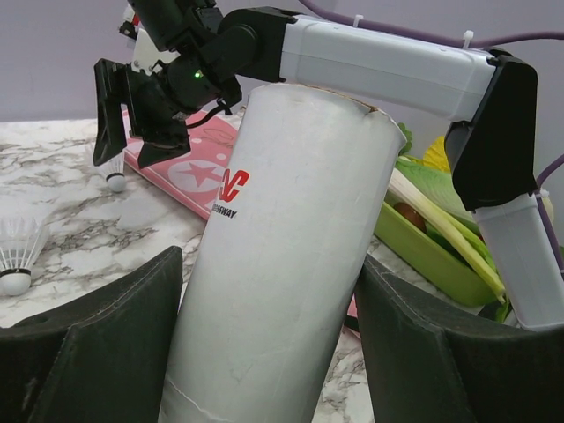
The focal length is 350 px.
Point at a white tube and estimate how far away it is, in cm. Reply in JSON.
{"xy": [291, 228], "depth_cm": 10.6}
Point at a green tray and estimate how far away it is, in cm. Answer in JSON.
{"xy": [426, 256], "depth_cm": 58.7}
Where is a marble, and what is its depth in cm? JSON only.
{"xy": [107, 233], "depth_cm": 47.4}
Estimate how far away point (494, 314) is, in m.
0.597
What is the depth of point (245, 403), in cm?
10.2
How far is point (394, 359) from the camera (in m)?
0.096
